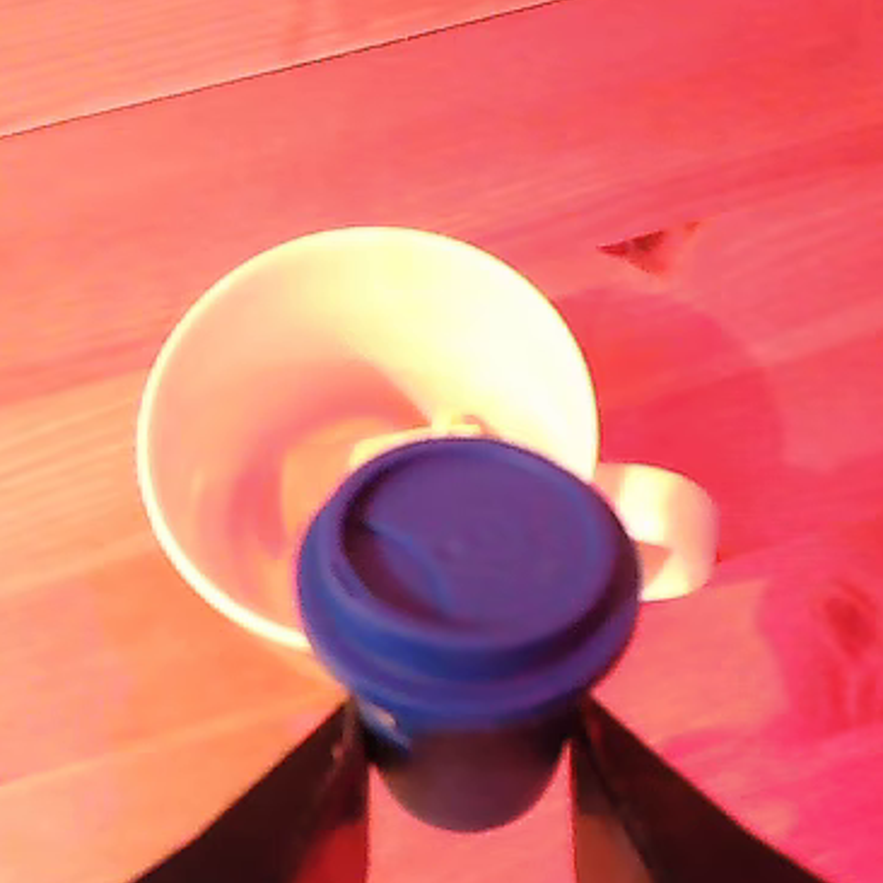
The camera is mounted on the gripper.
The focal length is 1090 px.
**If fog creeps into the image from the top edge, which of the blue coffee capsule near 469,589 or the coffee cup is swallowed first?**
the coffee cup

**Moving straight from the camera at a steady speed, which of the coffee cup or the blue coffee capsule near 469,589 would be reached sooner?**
the blue coffee capsule

